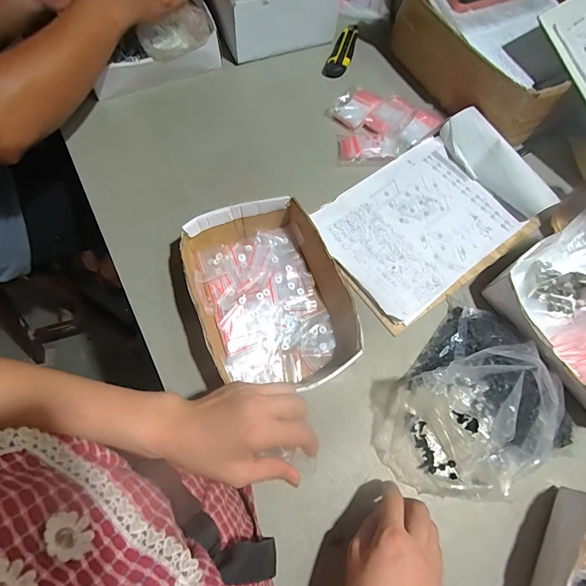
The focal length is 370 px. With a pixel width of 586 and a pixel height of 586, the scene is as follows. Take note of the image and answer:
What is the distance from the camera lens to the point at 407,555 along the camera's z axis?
0.337 m

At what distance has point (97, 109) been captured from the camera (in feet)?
1.946

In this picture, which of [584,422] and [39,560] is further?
[584,422]

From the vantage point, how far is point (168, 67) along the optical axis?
61.4 centimetres

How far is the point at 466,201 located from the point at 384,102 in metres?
0.227

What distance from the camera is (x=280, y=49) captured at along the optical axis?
0.674 m

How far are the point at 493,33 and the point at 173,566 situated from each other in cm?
78.6

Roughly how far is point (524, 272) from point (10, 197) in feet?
2.856

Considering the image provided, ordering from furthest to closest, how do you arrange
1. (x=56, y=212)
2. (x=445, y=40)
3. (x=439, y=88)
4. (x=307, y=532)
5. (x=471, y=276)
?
(x=56, y=212)
(x=439, y=88)
(x=445, y=40)
(x=471, y=276)
(x=307, y=532)

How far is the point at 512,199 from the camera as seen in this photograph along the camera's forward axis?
575mm

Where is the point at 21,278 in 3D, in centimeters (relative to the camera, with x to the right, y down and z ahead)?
(-60.9, -3.2, 83.3)

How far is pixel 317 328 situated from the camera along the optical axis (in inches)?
19.49

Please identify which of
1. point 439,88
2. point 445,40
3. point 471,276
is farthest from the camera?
point 439,88

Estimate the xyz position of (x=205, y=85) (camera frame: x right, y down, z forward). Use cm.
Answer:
(-15.7, -37.2, 66.4)

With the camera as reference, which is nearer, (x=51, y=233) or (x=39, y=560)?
(x=39, y=560)

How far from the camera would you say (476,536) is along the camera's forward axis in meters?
0.422

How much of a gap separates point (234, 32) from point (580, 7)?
52.6 cm

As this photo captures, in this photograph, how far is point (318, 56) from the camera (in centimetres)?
69.2

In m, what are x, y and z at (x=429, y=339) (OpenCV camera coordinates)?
(0.185, 0.063, 0.505)

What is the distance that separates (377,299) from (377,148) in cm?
25.8

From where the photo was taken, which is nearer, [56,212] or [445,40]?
[445,40]

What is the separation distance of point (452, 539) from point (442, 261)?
35.1cm

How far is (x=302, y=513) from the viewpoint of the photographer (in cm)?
41.4
